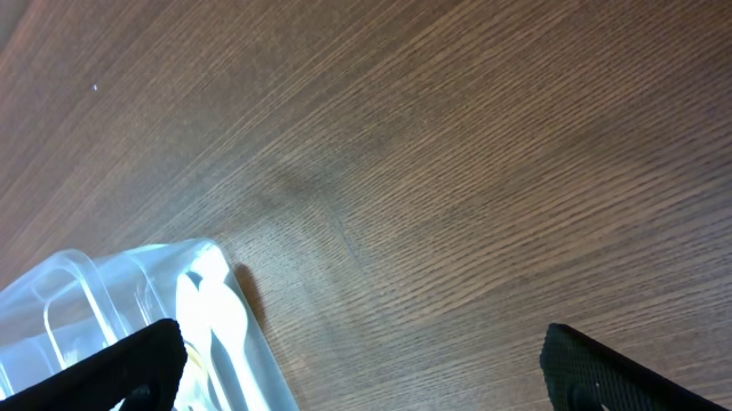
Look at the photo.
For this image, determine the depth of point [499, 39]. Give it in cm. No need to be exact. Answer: 19 centimetres
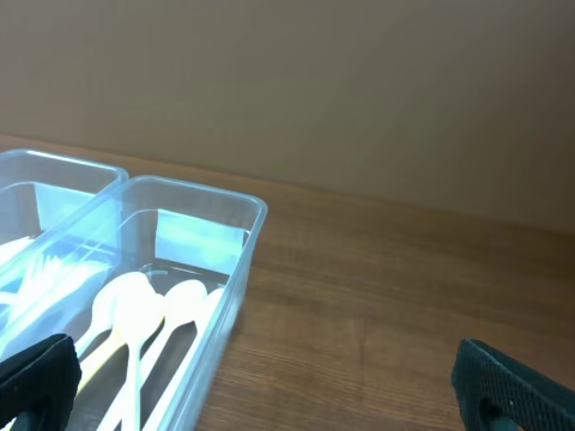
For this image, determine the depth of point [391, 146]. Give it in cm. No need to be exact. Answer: 59 centimetres
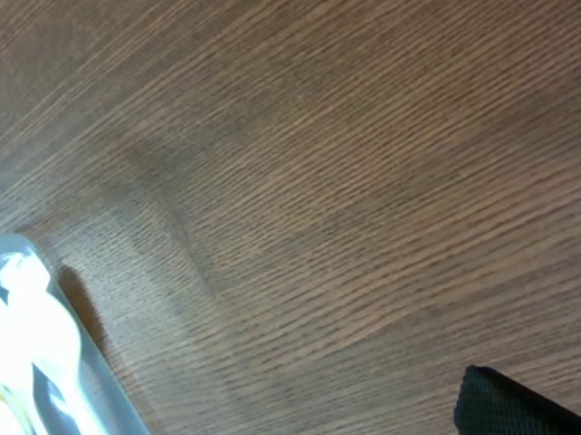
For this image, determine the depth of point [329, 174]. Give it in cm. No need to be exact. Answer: 21 centimetres
